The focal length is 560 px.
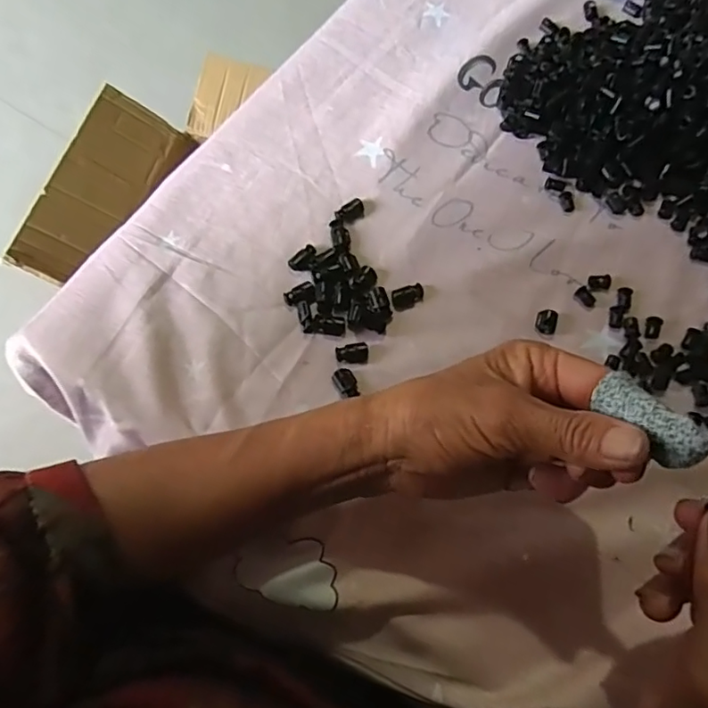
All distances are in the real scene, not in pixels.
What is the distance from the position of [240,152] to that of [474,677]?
377 mm

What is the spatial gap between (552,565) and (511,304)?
0.17 metres

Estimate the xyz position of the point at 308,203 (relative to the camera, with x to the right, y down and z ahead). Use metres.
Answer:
(-0.033, -0.109, 0.406)

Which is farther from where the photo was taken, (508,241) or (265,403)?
(508,241)

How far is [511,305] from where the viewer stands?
1.239 ft

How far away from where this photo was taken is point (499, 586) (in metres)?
0.32

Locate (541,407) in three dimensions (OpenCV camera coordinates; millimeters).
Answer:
(80, 23, 238)

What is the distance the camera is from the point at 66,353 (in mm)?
361

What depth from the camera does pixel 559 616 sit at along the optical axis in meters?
0.31

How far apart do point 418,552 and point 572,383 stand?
13.1 centimetres

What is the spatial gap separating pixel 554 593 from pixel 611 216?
263mm

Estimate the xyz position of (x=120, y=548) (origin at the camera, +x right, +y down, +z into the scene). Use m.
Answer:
(-0.113, 0.094, 0.270)

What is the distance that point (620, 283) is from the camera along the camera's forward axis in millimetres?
384

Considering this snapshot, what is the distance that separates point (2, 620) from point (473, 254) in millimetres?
333

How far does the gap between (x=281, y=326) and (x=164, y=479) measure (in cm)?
13.1

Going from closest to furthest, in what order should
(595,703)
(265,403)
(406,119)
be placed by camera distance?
(595,703) < (265,403) < (406,119)

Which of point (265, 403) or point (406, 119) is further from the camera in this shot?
point (406, 119)

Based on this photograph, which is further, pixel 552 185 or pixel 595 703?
pixel 552 185

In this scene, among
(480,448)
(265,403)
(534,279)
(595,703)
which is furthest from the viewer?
(534,279)

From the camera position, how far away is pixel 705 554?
20.7 cm

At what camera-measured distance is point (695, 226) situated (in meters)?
0.40

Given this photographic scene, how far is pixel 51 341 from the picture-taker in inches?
14.39

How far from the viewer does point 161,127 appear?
79.5 centimetres
